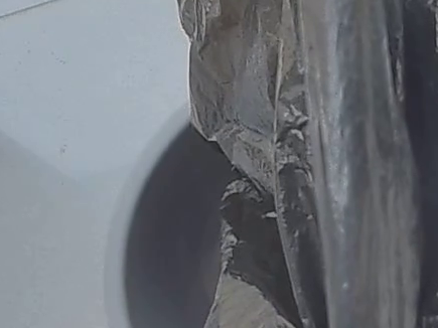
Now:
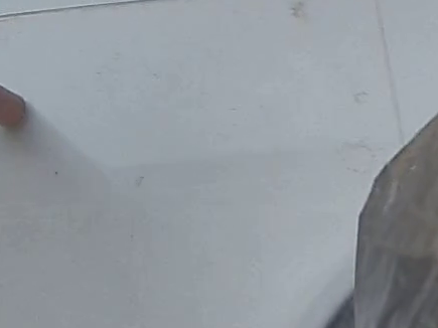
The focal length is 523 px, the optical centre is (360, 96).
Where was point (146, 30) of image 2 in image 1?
[52, 29]
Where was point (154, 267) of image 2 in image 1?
[91, 218]
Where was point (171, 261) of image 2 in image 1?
[103, 210]
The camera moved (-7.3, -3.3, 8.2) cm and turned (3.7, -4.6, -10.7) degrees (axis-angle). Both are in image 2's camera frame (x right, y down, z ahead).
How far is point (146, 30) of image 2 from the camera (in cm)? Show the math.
Match in image 1: (52, 29)
Lens distortion: too large to triangulate
Depth ≈ 41.7 cm
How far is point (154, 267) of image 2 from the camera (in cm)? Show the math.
Match in image 1: (91, 218)
Lens distortion: too large to triangulate
Depth ≈ 36.4 cm
